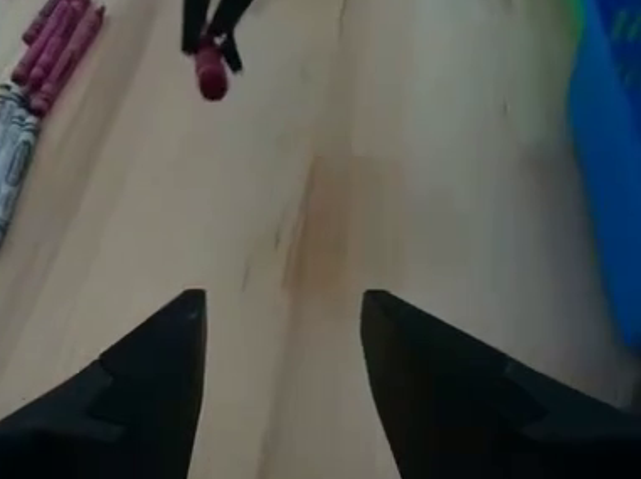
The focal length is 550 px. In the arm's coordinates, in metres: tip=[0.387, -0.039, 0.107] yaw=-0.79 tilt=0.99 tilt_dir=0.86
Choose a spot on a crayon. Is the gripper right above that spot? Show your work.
Crayon: pixel (212, 71)
Where the gripper would land: (313, 454)
Error right in the picture ≈ -0.017 m
Error up in the picture ≈ 0.075 m
Picture right, in the arm's axes = (cos(yaw), sin(yaw)) = (cos(-0.79), sin(-0.79)) = (0.704, -0.710)
Picture up, in the arm's axes = (-sin(yaw), cos(yaw)) = (0.710, 0.704)
Move = error right × picture right + error up × picture up = -0.017 × (0.704, -0.710) + 0.075 × (0.710, 0.704) = (0.041, 0.065) m
New position = tip + move = (0.387, -0.039) + (0.041, 0.065) = (0.428, 0.026) m
Length of the move = √(0.041² + 0.065²) = 0.077 m
Lined up (within 0.02 m)? 0.077 ≥ 0.02, so no
